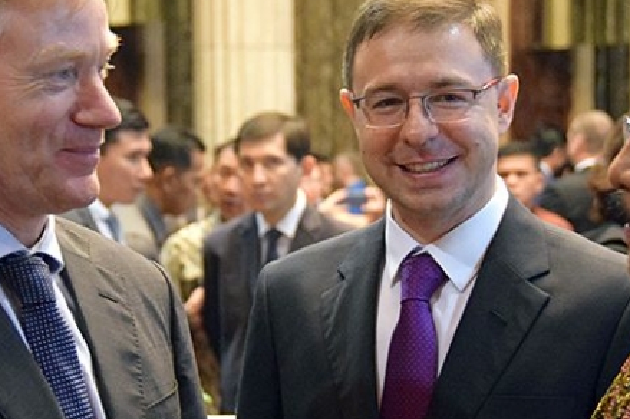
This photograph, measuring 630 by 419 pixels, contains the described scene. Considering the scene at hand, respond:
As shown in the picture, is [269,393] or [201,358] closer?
[269,393]

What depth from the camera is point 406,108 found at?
10.3 feet

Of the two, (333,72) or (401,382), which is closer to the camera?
(401,382)

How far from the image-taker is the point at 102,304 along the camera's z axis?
256 cm

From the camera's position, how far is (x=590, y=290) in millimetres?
3060

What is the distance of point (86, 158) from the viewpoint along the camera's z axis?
7.96 ft

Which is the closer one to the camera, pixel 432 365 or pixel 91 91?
pixel 91 91

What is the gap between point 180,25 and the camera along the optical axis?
13.8 m

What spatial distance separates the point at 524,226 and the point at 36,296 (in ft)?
3.58

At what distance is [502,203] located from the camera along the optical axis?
3.21m

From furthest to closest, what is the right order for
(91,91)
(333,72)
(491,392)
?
(333,72) → (491,392) → (91,91)

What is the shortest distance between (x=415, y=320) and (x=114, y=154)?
5021mm

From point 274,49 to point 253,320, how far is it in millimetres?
8555

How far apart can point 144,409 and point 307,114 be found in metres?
12.5

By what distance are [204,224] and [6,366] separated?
21.1 ft

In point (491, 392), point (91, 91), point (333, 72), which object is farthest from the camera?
point (333, 72)

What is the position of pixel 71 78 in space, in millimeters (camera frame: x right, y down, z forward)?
(-348, -187, 2416)

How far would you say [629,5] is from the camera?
15466 millimetres

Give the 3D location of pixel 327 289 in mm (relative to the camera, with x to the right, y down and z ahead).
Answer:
(25, 152, 3215)

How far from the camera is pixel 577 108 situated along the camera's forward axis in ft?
54.2

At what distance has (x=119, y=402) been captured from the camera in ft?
8.11

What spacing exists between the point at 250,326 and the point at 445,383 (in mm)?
481

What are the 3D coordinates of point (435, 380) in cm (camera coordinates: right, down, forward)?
(22, 31, 302)
